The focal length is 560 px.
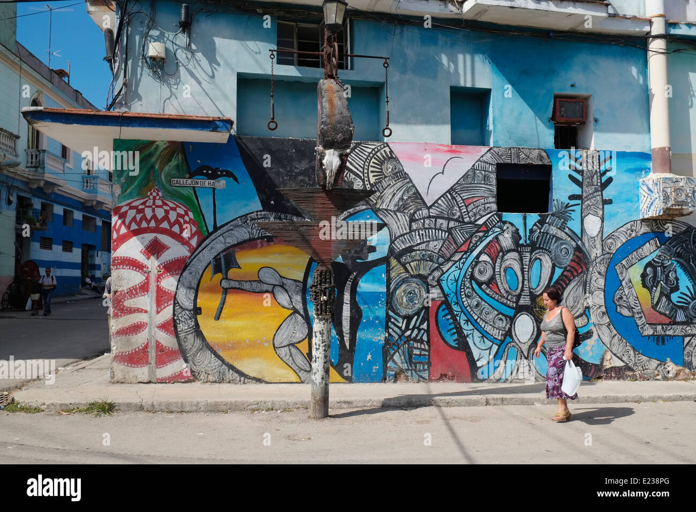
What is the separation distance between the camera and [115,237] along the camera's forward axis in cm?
853

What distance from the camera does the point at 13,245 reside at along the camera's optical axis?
71.9 ft

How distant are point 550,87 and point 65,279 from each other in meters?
23.9

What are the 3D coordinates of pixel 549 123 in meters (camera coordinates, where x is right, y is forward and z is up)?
(3.62, 10.02, 2.37)

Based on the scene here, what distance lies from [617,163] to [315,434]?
722cm

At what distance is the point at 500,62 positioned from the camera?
9.92 meters

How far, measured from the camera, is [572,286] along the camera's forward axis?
9.62m

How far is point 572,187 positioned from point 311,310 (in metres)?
4.99

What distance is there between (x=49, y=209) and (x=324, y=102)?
2230 centimetres

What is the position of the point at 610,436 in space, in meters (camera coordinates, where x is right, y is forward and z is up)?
(2.94, 6.24, -2.02)

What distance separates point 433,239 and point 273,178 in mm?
2822

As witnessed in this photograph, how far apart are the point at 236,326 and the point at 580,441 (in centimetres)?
511

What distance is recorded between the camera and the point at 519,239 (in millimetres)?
9484

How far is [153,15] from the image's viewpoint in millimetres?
9039

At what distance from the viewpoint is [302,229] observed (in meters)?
6.98

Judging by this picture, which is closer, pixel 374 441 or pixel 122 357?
pixel 374 441

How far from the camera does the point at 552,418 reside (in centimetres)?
706

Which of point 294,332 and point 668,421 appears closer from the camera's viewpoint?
point 668,421

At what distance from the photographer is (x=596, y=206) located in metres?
9.73

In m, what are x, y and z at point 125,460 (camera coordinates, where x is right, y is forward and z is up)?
(-2.05, 5.13, -1.88)
